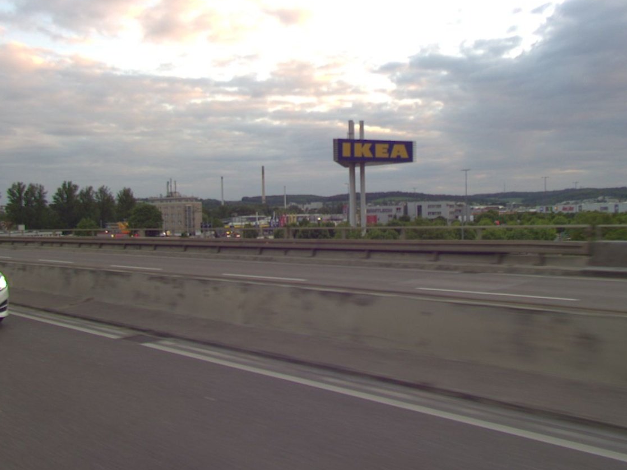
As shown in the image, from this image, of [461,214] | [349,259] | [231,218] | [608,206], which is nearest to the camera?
[349,259]

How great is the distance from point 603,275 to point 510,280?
7.64 feet

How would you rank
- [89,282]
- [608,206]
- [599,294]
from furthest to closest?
[608,206]
[89,282]
[599,294]

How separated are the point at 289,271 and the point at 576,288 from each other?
7554 millimetres

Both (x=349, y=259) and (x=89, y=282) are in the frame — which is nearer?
(x=89, y=282)

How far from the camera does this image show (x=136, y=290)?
943 centimetres

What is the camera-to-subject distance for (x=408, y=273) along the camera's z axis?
14515mm

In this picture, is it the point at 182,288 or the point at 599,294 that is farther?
the point at 599,294

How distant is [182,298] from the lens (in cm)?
853

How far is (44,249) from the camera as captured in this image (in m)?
32.6

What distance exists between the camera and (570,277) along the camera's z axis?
1273 cm

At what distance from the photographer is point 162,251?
2545 cm

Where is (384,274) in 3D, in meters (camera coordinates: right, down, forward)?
(1.80, 0.97, 14.34)

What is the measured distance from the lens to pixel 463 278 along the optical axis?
41.5 feet

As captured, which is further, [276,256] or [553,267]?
[276,256]

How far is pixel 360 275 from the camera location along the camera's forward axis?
13844 mm

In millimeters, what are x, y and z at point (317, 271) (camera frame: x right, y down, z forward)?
(127, 979, 15371)

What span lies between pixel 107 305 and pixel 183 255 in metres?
13.7

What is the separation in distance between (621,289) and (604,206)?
33.8m

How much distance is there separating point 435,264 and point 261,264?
20.0 feet

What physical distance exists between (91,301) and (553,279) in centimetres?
951

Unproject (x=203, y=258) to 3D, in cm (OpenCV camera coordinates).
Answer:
(-444, 91, 2247)

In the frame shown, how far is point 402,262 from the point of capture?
1616 cm
